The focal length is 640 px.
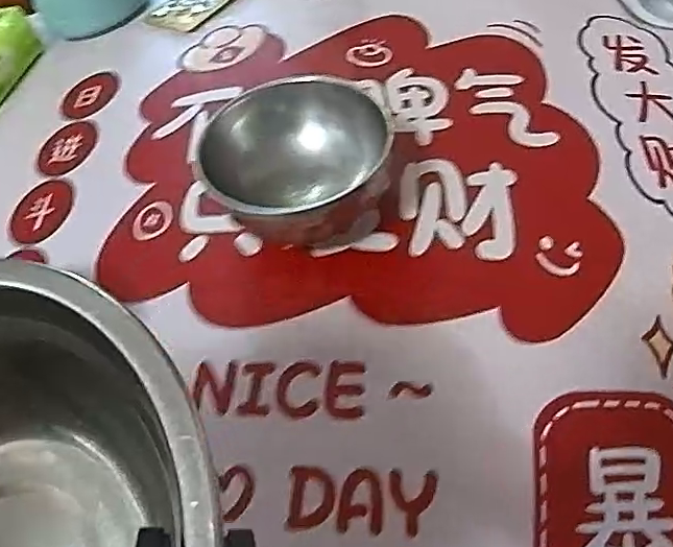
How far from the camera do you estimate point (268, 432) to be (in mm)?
309

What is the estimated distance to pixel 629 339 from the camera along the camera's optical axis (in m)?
0.313

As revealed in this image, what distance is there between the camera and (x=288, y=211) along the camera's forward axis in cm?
31.3

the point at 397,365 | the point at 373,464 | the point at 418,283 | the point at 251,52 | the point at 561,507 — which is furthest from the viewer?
the point at 251,52

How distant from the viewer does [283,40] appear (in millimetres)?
509

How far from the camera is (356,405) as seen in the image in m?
0.313

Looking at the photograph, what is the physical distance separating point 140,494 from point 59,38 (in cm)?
59.0

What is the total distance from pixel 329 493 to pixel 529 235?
0.185m

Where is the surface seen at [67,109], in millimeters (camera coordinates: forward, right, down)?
(509, -225, -151)

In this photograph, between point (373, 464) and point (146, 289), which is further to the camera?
point (146, 289)

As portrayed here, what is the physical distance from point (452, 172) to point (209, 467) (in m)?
0.313

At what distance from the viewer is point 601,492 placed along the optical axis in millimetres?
270

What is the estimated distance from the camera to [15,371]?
0.506 feet

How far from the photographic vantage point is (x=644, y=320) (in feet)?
1.045

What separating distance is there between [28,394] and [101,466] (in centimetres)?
2.9

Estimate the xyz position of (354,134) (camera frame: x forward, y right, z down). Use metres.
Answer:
(0.362, 0.012, -0.080)

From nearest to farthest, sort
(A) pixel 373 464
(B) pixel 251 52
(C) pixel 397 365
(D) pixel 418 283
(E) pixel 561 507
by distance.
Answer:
1. (E) pixel 561 507
2. (A) pixel 373 464
3. (C) pixel 397 365
4. (D) pixel 418 283
5. (B) pixel 251 52

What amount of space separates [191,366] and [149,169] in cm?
17.0

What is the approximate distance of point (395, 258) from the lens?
36.2cm

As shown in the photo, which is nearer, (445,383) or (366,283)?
(445,383)

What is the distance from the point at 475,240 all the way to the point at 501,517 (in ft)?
0.512

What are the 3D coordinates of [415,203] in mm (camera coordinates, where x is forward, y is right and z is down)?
(384, 49, -43)

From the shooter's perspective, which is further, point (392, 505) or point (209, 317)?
point (209, 317)
